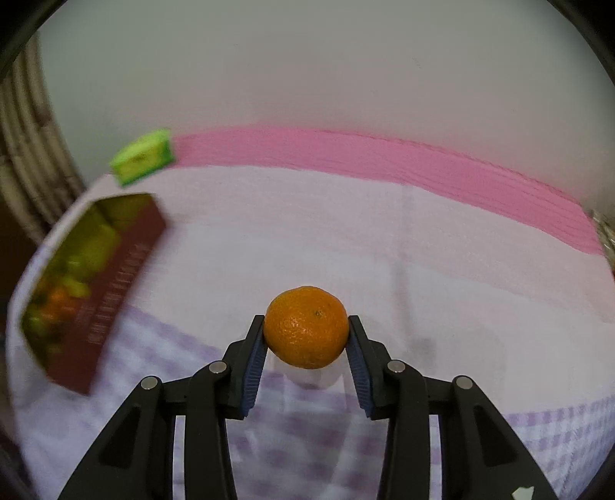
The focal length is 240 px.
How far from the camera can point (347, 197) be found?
0.257 m

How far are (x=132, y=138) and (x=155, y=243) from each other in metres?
0.560

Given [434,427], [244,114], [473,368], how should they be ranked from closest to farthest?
[434,427], [473,368], [244,114]

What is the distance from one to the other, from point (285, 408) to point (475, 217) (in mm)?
276

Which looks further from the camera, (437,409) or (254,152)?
(254,152)

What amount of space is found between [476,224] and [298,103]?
13.75 inches

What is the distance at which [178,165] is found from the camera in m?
0.369

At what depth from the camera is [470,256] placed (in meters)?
0.192

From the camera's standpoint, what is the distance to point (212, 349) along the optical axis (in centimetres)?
16.0

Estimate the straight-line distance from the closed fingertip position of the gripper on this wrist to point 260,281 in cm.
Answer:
8.0

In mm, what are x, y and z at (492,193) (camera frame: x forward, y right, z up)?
(253, 270, 97)

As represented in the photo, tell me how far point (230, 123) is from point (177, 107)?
15.7cm

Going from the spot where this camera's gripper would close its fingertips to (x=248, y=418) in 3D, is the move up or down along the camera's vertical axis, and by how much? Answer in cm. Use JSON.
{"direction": "down", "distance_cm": 6.7}

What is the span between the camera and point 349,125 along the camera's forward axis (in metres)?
0.368

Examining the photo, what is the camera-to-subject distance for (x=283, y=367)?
149mm

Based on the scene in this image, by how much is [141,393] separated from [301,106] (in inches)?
17.67

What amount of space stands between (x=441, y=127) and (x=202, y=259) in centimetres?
41.1

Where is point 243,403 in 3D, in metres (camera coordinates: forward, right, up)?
(0.066, -0.020, -0.047)

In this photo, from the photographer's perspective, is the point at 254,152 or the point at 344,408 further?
the point at 254,152

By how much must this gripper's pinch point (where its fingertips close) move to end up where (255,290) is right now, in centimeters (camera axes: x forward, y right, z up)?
(6.1, -4.2, 1.2)

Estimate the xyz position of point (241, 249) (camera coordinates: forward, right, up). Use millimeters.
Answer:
(220, -61, 10)

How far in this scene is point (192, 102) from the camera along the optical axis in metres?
0.394

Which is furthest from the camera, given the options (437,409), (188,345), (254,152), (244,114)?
(244,114)

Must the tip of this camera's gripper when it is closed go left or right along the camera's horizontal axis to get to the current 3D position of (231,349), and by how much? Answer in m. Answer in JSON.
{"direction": "left", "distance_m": 0.032}

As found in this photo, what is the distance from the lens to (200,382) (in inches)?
2.65

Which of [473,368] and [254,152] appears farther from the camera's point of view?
[254,152]

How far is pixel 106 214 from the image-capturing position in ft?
0.881
